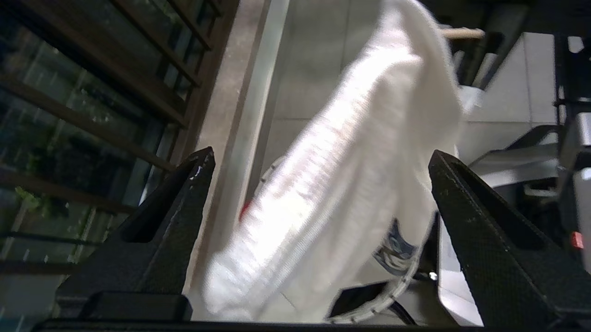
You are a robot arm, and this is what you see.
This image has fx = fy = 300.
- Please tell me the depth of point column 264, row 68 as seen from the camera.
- ~42 inches
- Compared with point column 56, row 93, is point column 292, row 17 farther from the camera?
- yes
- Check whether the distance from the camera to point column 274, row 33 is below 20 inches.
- no
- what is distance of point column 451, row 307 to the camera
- ~23 inches
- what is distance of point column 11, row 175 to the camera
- ~18 inches
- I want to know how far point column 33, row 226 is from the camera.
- ~20 inches
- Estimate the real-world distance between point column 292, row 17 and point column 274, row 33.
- ~7 inches
